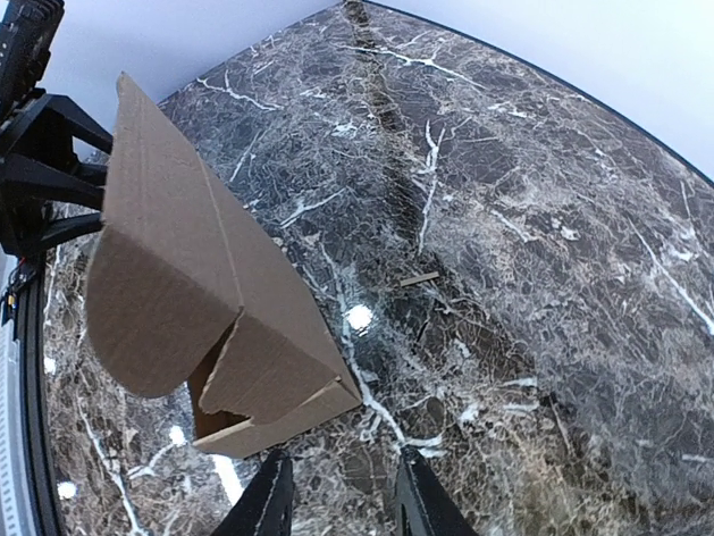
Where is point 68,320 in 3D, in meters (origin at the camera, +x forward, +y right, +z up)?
(0.381, -0.350, -0.064)

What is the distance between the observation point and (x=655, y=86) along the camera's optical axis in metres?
0.292

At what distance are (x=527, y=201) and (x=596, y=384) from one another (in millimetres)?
162

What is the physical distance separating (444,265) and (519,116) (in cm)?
20.0

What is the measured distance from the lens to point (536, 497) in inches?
7.70

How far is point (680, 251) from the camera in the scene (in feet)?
0.810

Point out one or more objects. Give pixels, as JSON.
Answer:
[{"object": "box", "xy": [219, 302]}]

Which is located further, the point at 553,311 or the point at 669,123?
the point at 669,123

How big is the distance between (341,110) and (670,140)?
379mm

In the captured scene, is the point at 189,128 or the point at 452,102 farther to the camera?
the point at 189,128

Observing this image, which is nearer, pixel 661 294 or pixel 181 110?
pixel 661 294

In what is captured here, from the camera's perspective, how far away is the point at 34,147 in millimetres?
168

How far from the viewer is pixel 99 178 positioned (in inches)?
8.24

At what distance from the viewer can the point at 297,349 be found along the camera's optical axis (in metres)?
0.179

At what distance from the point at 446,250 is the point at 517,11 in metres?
0.357

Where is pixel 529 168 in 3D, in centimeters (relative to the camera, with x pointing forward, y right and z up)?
(32.8, 16.0, 9.1)

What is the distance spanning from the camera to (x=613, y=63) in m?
0.324

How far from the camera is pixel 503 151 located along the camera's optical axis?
34.6cm
